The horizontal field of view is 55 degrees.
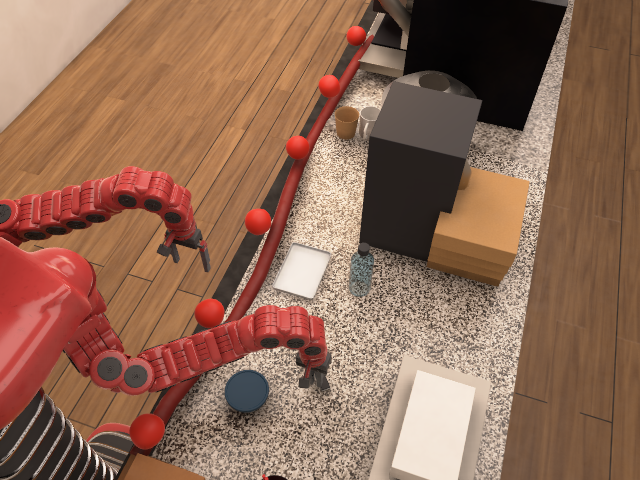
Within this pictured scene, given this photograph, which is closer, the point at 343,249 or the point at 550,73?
the point at 343,249

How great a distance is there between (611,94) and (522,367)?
2.21 meters

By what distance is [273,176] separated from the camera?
3.54 metres

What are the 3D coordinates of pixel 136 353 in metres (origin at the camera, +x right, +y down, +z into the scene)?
(-0.853, 0.528, 2.828)

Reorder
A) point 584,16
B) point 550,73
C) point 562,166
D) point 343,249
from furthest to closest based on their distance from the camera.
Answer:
point 584,16
point 562,166
point 550,73
point 343,249

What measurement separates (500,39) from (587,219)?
67.40 inches

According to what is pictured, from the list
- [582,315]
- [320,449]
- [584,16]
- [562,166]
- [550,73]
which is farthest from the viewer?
[584,16]

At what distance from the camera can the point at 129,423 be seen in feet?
8.60

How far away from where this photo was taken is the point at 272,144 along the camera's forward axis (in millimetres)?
3703

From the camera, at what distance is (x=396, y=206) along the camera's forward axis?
1723 mm

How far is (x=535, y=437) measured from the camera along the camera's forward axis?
260.1 centimetres

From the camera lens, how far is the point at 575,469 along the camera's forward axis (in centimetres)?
251.9

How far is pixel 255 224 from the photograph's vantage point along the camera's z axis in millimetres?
1781

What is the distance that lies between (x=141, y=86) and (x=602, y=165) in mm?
2951

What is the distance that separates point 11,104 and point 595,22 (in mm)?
4122

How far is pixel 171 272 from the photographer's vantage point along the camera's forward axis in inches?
122.51

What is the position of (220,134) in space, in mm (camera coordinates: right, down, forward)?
(-614, -651, 3753)

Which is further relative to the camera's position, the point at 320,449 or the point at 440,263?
the point at 440,263

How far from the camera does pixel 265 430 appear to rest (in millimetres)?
1539

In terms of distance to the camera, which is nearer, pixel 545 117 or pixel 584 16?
pixel 545 117

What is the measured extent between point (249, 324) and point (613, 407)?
2.05 meters

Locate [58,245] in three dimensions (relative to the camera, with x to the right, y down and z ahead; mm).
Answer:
(-1381, 29, 3212)

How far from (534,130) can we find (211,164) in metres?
1.97
